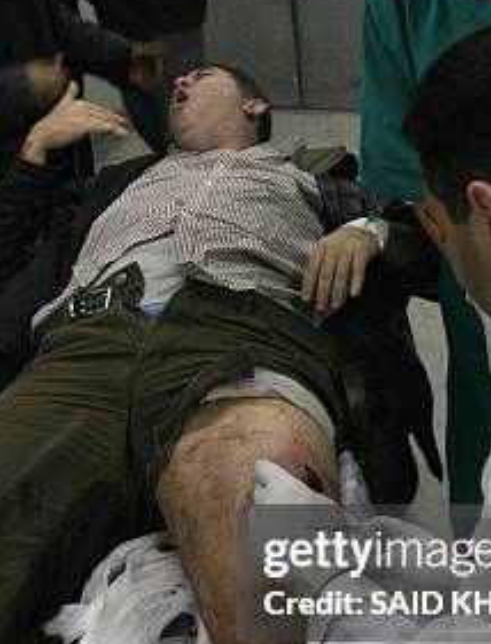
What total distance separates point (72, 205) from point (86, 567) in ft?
3.25

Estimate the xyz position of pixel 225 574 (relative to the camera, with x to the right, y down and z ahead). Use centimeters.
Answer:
(-3, 33, 146)

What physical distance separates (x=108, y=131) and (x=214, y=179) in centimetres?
25

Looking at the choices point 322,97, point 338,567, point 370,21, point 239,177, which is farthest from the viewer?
point 322,97

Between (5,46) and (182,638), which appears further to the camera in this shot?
(5,46)

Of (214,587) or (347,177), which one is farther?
(347,177)

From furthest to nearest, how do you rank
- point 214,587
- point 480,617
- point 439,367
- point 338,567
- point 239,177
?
point 439,367
point 239,177
point 214,587
point 338,567
point 480,617

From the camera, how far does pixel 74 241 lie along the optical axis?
2.30m

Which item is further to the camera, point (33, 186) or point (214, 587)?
point (33, 186)

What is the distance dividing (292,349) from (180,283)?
0.28 metres

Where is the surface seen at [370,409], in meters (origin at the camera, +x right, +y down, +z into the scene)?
(0.21, 0.15, 1.88)

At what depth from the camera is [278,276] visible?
6.88 ft

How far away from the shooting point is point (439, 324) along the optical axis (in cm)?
310

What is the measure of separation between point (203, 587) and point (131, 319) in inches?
25.5

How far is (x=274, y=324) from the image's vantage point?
6.41 feet

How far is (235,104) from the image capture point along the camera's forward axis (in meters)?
2.44

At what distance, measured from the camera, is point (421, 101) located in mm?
1118

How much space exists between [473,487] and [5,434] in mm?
896

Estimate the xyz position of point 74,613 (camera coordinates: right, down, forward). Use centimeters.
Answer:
(-24, 40, 154)

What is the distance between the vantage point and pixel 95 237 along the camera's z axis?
2233 millimetres

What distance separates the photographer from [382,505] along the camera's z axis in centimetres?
176

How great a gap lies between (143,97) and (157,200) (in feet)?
3.68

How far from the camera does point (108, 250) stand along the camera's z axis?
218cm
